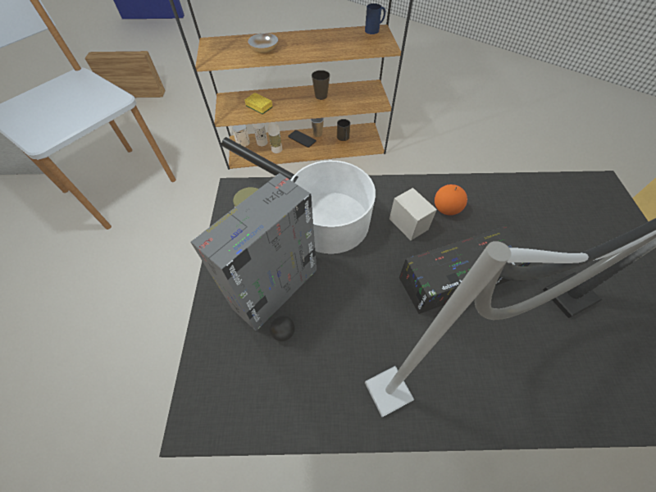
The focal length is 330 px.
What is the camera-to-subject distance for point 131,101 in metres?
1.354

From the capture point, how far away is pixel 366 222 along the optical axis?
2.103ft

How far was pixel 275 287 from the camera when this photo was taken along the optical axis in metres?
0.547

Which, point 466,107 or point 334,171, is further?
point 466,107

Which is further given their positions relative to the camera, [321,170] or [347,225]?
[321,170]

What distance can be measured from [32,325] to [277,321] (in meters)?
1.333

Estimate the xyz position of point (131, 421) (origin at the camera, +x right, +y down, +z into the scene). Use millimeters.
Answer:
(-662, 593, 1124)

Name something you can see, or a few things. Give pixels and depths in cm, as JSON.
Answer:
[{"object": "box", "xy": [448, 268], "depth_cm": 57.1}, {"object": "block", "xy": [412, 213], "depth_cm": 64.3}, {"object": "pot", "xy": [330, 198], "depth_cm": 75.1}]

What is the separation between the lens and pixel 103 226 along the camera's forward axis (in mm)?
1552

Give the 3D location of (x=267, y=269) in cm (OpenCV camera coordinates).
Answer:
(-8.9, 3.5, 49.3)

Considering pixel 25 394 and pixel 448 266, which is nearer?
pixel 448 266

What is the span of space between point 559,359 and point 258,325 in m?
0.511

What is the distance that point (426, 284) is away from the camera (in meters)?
0.555

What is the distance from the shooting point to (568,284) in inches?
17.96

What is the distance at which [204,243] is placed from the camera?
0.423 meters

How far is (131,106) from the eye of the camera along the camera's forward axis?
1358 mm

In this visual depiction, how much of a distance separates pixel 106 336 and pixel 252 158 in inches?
42.19

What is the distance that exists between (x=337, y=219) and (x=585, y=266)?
0.500 metres
